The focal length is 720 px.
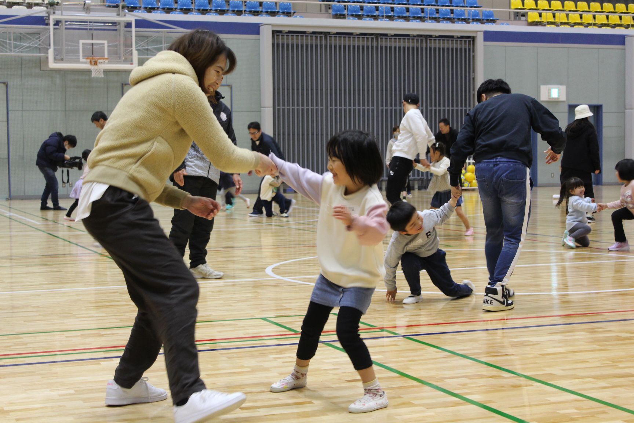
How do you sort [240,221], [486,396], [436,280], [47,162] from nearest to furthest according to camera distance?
[486,396] → [436,280] → [240,221] → [47,162]

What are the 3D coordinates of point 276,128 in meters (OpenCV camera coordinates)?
(-1.14, -2.35, 20.53)

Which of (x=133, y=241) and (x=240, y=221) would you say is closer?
(x=133, y=241)

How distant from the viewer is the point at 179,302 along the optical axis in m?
2.55

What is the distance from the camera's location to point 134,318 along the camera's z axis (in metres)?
4.70

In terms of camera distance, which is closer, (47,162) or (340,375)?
(340,375)

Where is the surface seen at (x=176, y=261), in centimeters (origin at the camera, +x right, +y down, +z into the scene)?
(-51, 18, 261)

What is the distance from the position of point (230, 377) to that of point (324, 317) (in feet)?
1.90

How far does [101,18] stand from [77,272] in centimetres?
1178

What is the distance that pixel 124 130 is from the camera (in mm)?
2600

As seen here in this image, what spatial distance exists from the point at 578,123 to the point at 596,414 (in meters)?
8.04

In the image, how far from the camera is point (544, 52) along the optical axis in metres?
22.8

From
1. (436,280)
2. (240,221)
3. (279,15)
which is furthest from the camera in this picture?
(279,15)

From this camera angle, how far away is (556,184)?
23.2m

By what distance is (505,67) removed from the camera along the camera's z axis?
883 inches

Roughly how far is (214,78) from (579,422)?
6.25 feet

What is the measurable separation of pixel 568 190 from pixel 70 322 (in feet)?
20.3

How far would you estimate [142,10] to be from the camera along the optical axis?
19.7 m

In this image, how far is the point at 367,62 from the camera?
2130 centimetres

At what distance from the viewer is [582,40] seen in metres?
23.2

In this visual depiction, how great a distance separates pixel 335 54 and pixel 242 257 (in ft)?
46.3

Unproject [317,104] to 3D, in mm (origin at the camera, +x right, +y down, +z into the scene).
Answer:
(27, -3102, 20859)

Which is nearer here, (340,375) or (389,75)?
(340,375)
